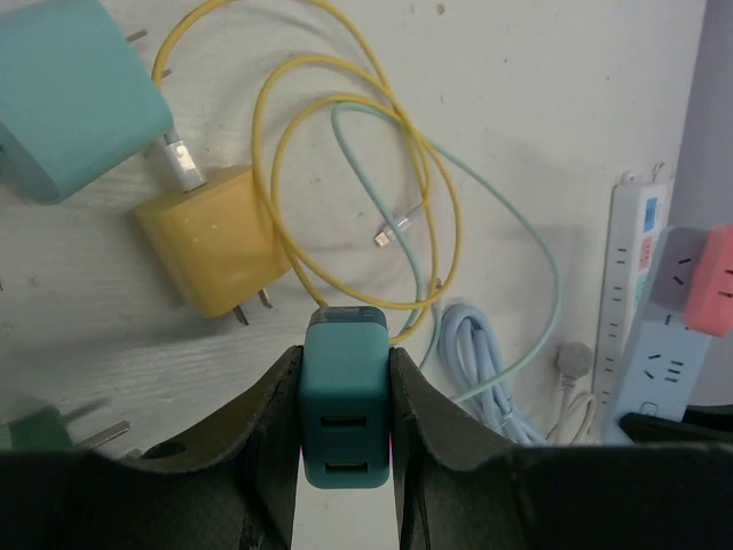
<question>How big is the gap between the gripper tips and the teal adapter in millimeters? Roughly is fine.</question>
<answer>29</answer>
<question>how much distance between gripper fingers and the teal plug
I need it in millimeters. Roughly is fine.</question>
<answer>28</answer>
